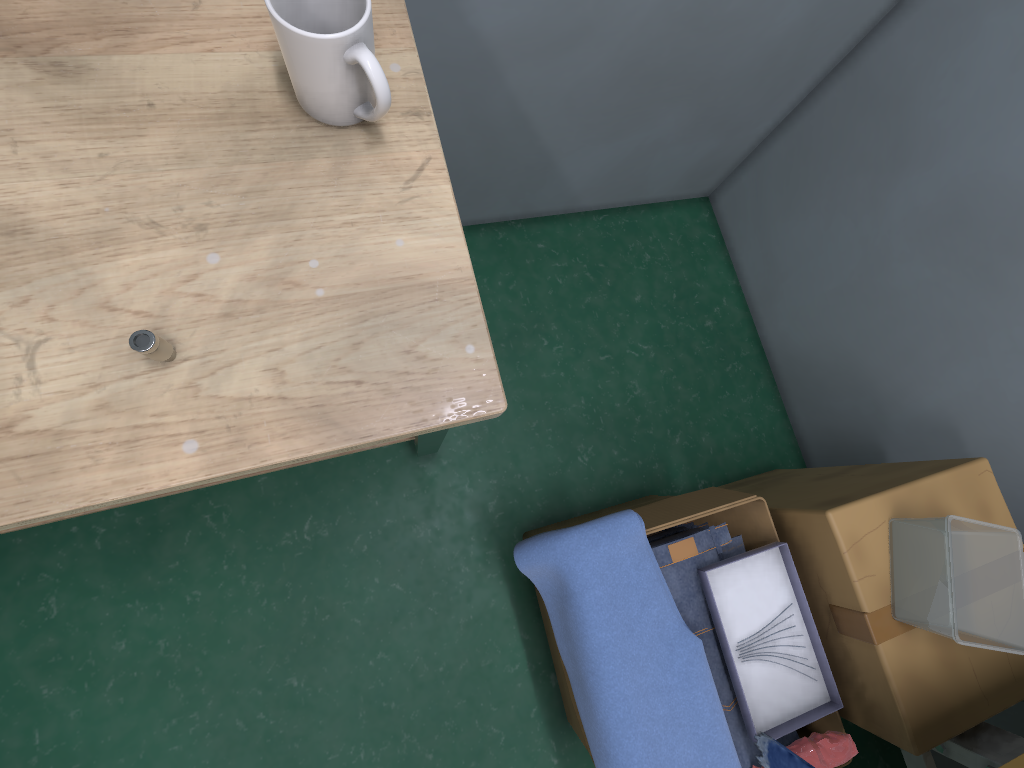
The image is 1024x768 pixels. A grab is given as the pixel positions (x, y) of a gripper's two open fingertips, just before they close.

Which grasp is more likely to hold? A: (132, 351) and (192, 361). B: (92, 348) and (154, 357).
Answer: A

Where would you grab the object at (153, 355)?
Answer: [[146, 373], [181, 332]]

